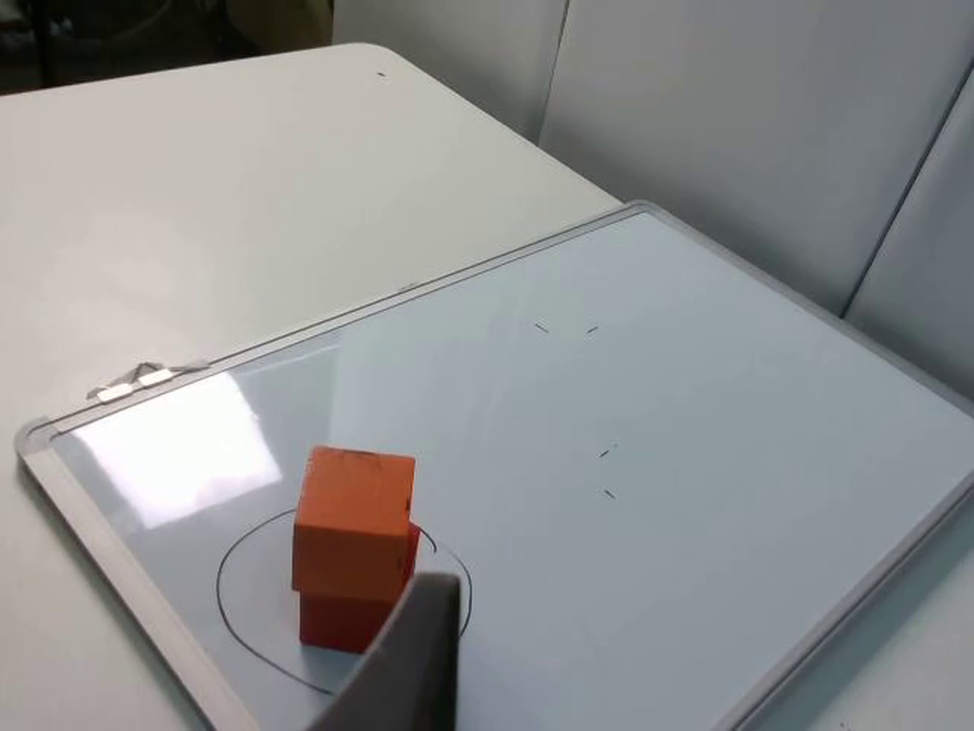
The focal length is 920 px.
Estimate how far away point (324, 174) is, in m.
0.843
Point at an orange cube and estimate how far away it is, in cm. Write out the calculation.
Position in the image: (350, 555)
Endpoints: (345, 597), (361, 450)
Size in pixels = sqrt((361 - 345)**2 + (597 - 450)**2) = 148 px
True size ~ 6.9 cm
Depth = focal length * true size / size in pixels = 920 * 6.9 / 148 = 42.9 cm
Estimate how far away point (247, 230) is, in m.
0.755
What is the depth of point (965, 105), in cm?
67.9
